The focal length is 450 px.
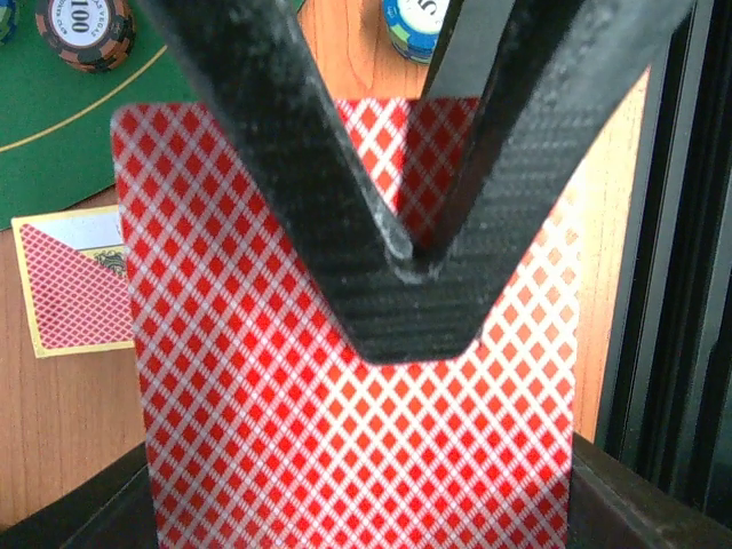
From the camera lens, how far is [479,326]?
61mm

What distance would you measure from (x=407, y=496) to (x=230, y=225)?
4.9cm

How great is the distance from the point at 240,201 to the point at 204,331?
0.019m

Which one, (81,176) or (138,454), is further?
(81,176)

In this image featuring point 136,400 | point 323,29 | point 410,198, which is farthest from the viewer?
point 136,400

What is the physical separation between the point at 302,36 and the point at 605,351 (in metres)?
0.219

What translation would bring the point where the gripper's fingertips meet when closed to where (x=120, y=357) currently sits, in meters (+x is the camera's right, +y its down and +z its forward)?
(-0.122, 0.006, 0.128)

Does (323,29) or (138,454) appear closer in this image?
(138,454)

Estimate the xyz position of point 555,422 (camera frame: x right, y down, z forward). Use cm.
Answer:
(2.9, 2.2, 6.8)

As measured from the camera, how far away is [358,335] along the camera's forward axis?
60mm

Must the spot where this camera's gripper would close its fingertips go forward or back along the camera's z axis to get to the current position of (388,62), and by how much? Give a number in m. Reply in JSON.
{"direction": "forward", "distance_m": 0.108}

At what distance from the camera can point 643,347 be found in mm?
236

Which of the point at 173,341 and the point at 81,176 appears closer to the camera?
the point at 173,341

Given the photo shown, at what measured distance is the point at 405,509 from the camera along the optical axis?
7.0 cm

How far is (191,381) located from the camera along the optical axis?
6.5 cm

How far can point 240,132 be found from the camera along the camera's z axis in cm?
4.4

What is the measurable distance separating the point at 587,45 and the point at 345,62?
18.2 cm

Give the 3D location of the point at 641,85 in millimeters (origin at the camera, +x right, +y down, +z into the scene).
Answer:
(127, -87, 201)

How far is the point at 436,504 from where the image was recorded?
0.057 m

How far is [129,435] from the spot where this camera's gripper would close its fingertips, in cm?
18.4

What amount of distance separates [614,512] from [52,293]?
22.5 cm

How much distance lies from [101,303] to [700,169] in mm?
290

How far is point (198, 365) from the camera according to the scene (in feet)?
0.213

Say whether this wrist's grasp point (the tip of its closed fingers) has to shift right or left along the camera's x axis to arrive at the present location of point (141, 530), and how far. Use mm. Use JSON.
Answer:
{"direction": "left", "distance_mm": 33}

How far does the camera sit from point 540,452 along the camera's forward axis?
6.8cm

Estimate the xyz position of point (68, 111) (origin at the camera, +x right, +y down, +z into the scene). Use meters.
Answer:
(-0.139, -0.078, 0.209)

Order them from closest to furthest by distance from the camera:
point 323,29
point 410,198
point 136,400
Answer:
1. point 410,198
2. point 323,29
3. point 136,400
